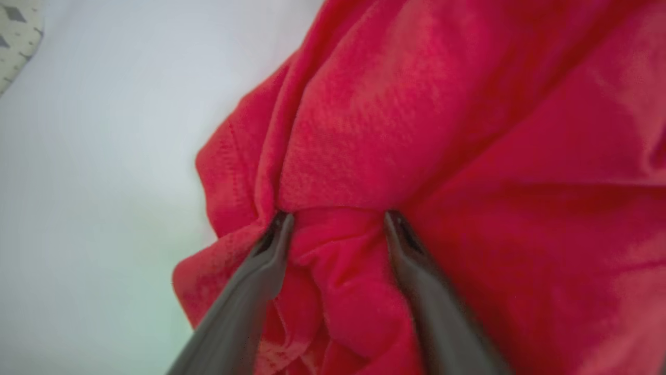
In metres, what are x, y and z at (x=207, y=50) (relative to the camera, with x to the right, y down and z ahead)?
(-0.058, -0.069, 0.115)

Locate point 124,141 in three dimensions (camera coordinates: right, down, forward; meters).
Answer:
(-0.093, -0.026, 0.109)

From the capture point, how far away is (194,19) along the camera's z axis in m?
0.11

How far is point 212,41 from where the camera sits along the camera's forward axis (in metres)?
0.11

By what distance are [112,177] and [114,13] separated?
73 mm

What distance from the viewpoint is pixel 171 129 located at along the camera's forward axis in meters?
0.11

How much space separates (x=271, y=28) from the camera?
4.66 inches

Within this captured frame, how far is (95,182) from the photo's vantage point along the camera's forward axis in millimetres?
109

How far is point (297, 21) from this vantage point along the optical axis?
11.7 centimetres

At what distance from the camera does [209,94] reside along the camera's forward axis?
0.383ft

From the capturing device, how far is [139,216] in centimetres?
11.7

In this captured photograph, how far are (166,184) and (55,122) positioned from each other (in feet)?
0.17

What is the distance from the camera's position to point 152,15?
0.11 metres

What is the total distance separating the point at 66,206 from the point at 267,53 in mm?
121

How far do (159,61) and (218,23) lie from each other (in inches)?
1.24

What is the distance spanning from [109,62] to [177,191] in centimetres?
6.4

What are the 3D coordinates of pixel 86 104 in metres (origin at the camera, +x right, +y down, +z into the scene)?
(-0.108, -0.041, 0.105)

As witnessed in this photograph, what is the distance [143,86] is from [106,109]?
19 millimetres
